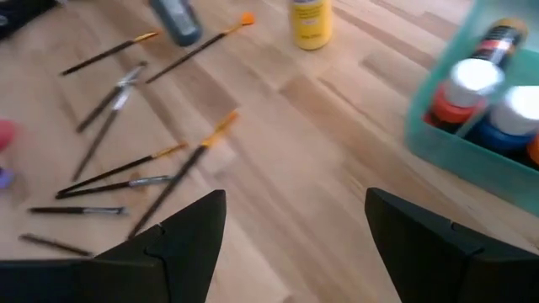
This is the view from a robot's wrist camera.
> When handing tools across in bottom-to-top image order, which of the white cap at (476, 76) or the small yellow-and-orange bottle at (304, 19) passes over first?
the white cap
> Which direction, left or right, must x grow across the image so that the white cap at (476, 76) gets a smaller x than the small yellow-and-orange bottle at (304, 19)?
left
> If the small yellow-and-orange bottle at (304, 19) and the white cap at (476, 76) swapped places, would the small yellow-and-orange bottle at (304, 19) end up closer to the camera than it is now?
yes
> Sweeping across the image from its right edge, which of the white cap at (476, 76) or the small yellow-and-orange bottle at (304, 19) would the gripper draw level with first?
the white cap
